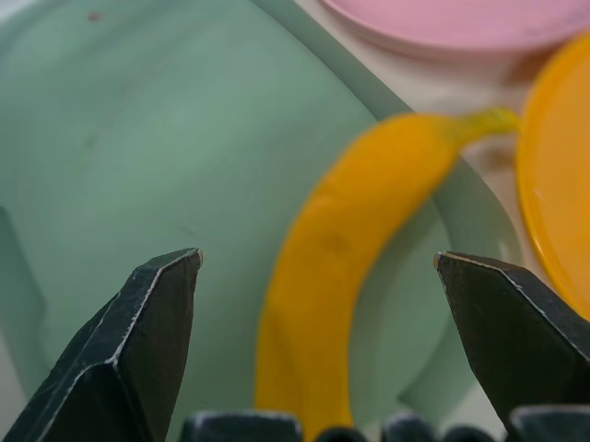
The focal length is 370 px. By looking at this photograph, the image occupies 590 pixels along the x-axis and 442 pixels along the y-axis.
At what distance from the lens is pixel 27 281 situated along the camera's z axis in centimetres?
16.7

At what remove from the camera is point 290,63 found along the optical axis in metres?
0.196

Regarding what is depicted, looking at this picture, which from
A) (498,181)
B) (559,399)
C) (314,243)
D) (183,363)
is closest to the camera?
(559,399)

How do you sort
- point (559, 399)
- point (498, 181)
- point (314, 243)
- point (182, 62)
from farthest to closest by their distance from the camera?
point (182, 62)
point (498, 181)
point (314, 243)
point (559, 399)

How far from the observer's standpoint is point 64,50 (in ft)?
0.687

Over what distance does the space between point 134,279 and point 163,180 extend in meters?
0.116

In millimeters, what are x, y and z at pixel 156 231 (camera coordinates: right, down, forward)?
(-63, 5, 170)

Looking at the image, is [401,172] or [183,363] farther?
[401,172]

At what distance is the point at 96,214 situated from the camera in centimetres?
17.6

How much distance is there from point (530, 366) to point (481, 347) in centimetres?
1.4

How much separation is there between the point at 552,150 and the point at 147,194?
7.37 inches

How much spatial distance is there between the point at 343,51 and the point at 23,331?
0.678ft

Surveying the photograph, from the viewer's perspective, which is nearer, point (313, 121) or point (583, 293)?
point (583, 293)

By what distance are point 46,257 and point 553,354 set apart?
194mm

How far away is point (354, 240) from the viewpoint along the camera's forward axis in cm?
13.2

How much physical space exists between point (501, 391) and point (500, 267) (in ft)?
0.083

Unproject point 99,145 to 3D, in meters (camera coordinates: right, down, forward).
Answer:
(-0.099, -0.039, 0.188)

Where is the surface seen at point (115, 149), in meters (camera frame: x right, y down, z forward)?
(-0.090, -0.037, 0.186)

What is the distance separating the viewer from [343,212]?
0.133m

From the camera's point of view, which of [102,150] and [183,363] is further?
[102,150]

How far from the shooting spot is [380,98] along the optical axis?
185 millimetres

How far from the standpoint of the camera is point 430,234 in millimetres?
159

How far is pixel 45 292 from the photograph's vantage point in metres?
0.165
